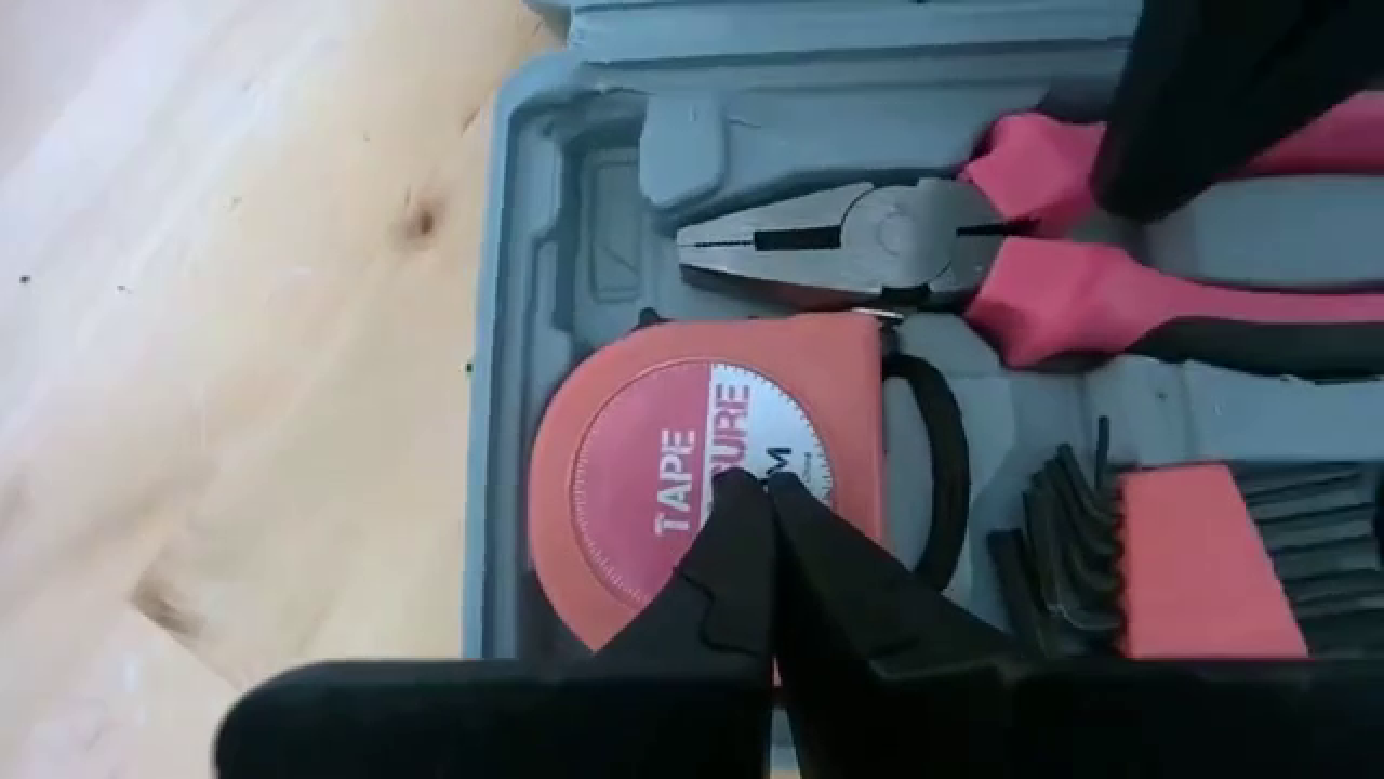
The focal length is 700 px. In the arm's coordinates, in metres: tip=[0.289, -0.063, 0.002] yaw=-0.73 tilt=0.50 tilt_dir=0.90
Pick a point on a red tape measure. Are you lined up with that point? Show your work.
Red tape measure: at (647, 468)
Spot straight below the gripper: (758, 518)
Gap right in the picture ≈ -0.017 m
Gap up in the picture ≈ 0.007 m
Picture right, in the arm's axes = (cos(yaw), sin(yaw)) = (cos(-0.73), sin(-0.73)) = (0.745, -0.667)
Picture up, in the arm's axes = (-sin(yaw), cos(yaw)) = (0.667, 0.745)
Move = gap right · picture right + gap up · picture up = -0.017 · (0.745, -0.667) + 0.007 · (0.667, 0.745) = (-0.008, 0.017) m
Target = tip + move = (0.289, -0.063) + (-0.008, 0.017) = (0.281, -0.046) m
Distance to move = √((-0.008)² + 0.017²) = 0.019 m
Lined up (within 0.02 m)? 0.019 < 0.02, so yes
